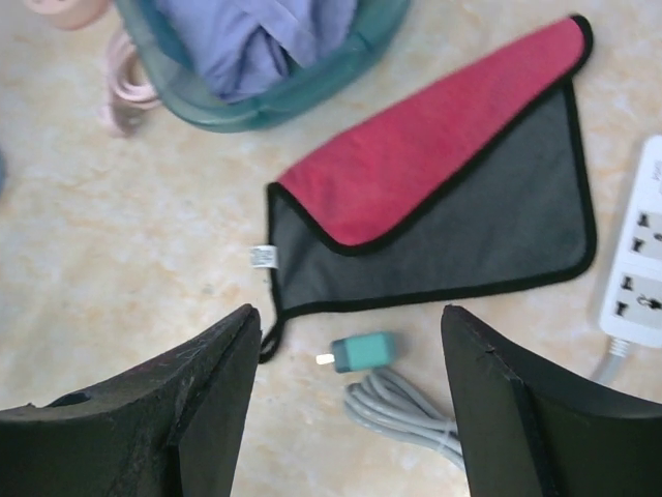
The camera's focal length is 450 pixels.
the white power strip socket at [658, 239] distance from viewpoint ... 32 cm
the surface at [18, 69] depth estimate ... 59 cm
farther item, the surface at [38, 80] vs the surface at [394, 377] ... the surface at [38, 80]
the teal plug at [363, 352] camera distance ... 35 cm
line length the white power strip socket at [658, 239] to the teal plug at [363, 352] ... 24 cm
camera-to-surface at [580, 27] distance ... 37 cm
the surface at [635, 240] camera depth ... 32 cm
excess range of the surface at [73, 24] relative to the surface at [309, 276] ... 14 cm
